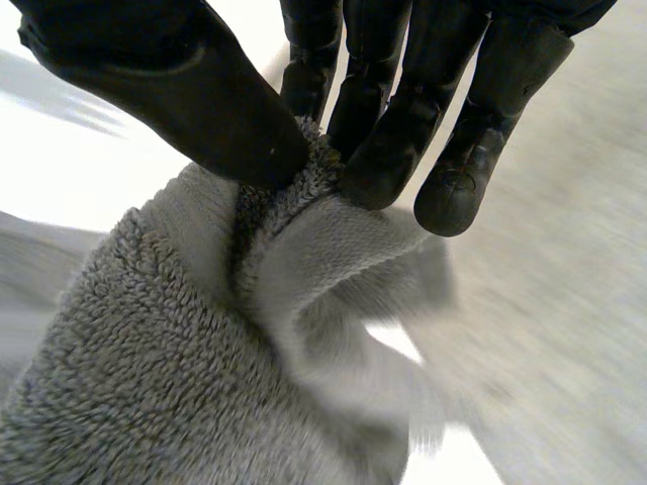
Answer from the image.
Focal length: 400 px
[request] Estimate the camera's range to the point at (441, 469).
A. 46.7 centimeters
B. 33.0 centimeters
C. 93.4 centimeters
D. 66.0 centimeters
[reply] A.
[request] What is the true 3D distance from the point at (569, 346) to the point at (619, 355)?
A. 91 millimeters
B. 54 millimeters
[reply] B.
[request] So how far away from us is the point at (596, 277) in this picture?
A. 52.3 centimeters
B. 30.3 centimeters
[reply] A.
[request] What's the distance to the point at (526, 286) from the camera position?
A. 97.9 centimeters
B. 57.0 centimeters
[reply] B.
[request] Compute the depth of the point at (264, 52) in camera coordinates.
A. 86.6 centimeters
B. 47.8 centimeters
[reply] A.
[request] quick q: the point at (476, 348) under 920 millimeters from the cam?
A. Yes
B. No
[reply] A.
